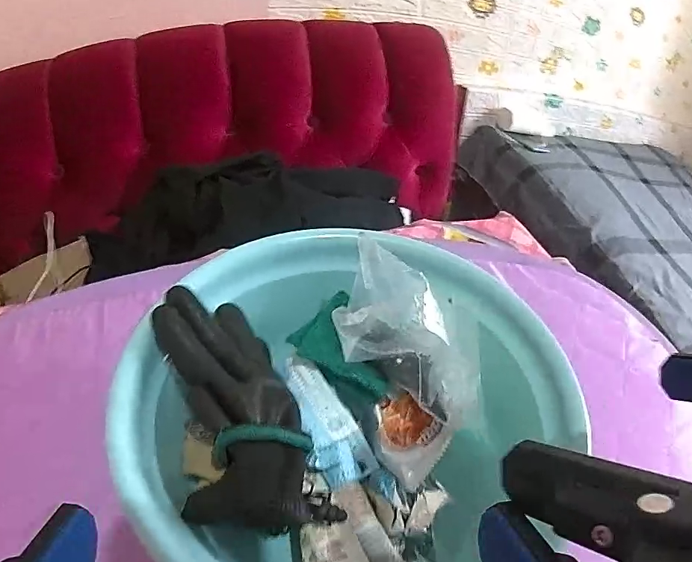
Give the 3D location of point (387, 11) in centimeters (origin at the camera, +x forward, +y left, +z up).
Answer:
(101.7, -12.5, 68.8)

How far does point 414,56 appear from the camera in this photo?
0.98 meters

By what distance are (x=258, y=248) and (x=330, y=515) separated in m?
0.18

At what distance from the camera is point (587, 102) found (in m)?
1.37

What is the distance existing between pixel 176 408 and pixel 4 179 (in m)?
0.82

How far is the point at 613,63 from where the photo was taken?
1.30m

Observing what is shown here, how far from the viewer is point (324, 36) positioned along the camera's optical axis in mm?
926

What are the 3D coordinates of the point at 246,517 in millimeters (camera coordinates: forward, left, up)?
(191, 45, -110)

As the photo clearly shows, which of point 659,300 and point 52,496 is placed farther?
point 659,300

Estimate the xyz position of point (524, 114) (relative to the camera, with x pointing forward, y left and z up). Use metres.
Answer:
(1.242, -0.534, 0.513)

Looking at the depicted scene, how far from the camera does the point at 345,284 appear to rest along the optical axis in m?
0.34

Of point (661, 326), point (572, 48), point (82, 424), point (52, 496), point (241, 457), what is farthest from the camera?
point (572, 48)

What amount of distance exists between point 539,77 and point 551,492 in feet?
4.92

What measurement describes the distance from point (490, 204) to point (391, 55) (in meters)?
0.50

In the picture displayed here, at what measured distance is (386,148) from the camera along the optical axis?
1045 mm

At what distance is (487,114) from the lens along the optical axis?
4.162 ft

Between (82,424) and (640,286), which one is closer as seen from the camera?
(82,424)

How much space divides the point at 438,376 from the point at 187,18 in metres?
0.97

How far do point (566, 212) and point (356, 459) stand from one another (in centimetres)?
96.2

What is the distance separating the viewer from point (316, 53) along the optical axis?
923mm

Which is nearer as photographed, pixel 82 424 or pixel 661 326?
pixel 82 424

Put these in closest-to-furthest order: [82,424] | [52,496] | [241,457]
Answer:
[241,457]
[52,496]
[82,424]

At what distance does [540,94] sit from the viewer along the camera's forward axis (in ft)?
4.24
